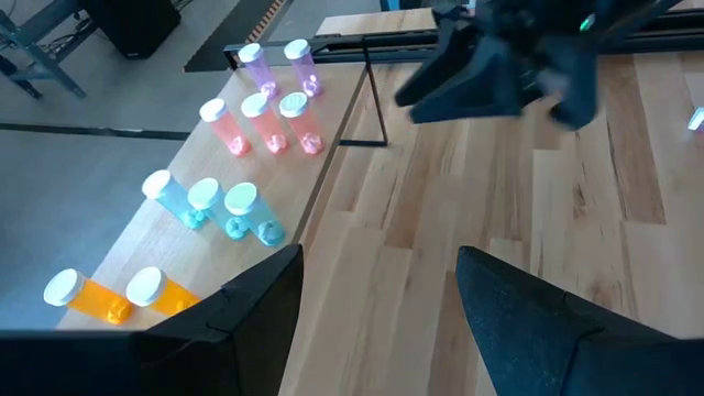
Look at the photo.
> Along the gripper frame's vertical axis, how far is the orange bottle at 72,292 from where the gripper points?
down: 9.6 centimeters
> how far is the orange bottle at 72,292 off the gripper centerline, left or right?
left: 21.8 centimeters
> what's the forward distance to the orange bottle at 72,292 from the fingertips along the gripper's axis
12.3 centimeters
